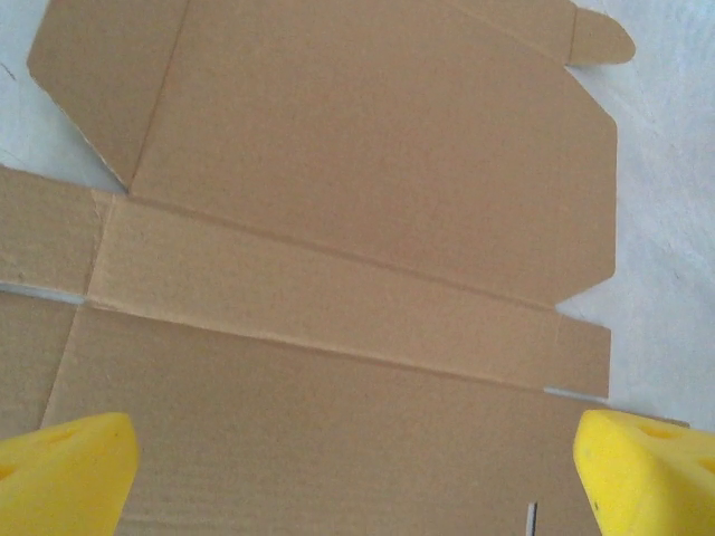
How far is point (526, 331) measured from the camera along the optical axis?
212mm

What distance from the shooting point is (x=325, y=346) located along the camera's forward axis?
17.4cm

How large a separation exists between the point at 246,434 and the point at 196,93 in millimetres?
131

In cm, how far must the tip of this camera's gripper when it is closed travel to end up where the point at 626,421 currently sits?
5.2

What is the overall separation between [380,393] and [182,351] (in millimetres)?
79

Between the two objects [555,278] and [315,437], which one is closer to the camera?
[315,437]

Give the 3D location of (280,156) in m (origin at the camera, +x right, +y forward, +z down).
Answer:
(-0.028, 0.178, -0.046)

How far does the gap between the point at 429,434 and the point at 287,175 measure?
4.86 inches

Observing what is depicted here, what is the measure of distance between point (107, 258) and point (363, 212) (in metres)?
0.099

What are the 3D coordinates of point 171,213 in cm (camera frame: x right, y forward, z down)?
(-6.6, 16.0, -2.0)

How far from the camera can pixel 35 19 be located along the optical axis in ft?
0.500

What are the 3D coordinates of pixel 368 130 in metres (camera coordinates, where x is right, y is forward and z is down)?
(0.008, 0.194, -0.062)

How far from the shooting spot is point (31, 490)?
64 millimetres

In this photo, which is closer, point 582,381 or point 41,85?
point 41,85

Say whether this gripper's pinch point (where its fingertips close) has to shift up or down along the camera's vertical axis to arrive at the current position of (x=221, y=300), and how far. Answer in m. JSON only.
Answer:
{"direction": "up", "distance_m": 0.024}

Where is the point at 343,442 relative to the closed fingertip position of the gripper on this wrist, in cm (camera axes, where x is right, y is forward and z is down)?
(-0.4, 7.9, 3.3)

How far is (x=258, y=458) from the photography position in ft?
0.524

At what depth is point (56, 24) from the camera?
6.08 inches

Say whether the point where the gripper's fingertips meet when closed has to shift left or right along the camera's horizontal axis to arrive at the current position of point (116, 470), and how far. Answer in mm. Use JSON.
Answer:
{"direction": "left", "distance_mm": 47}

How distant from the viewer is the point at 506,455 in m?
0.198

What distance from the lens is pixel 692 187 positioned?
274 mm

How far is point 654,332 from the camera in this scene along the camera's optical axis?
244 millimetres

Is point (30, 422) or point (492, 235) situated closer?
point (30, 422)

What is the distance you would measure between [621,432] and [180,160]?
0.518 ft

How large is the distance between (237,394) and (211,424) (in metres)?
0.013

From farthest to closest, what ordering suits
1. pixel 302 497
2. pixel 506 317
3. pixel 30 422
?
pixel 506 317 > pixel 302 497 > pixel 30 422

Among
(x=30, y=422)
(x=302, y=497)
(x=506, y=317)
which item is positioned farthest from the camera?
(x=506, y=317)
